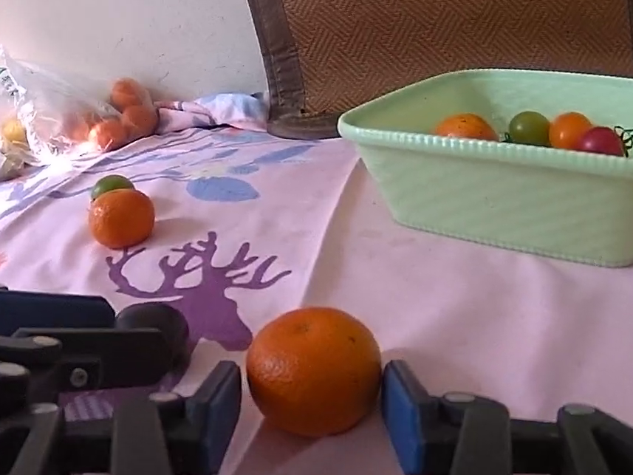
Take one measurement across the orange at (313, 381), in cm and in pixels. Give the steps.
Physical size ≈ 3.5 cm
Endpoints: (313, 306), (313, 438)
Size in pixels = 438 − 306 = 132 px
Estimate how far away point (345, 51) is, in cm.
49.8
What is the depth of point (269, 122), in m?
0.513
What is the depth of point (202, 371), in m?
0.192
